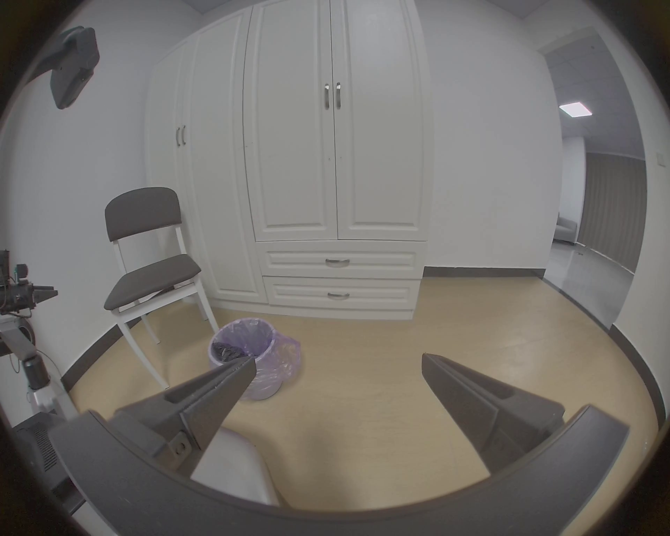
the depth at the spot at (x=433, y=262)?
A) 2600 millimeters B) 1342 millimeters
B
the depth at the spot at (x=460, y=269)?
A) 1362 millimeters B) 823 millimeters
A
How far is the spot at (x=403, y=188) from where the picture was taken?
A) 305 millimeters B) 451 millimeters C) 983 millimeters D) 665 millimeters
D
